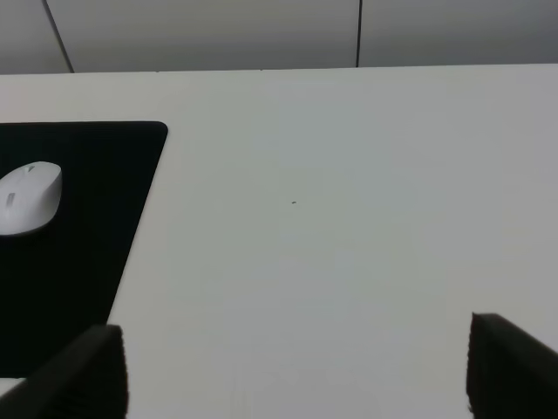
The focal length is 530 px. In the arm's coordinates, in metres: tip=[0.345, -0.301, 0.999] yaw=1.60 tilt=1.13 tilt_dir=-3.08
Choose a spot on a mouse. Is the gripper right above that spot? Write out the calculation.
Mouse: pixel (28, 197)
Spot straight below the gripper: below the image
Offset right in the image ≈ -0.242 m
Offset up in the image ≈ 0.287 m
Image right, in the arm's axes = (cos(yaw), sin(yaw)) = (cos(1.60), sin(1.60)) = (-0.029, 1.000)
Image up, in the arm's axes = (-sin(yaw), cos(yaw)) = (-1.000, -0.029)
Move = offset right · image right + offset up · image up = -0.242 · (-0.029, 1.000) + 0.287 · (-1.000, -0.029) = (-0.280, -0.250) m
New position = tip + move = (0.345, -0.301) + (-0.280, -0.250) = (0.065, -0.551) m
Length of the move = √((-0.280)² + (-0.250)²) = 0.375 m
Lined up (within 0.02 m)? 0.375 ≥ 0.02, so no
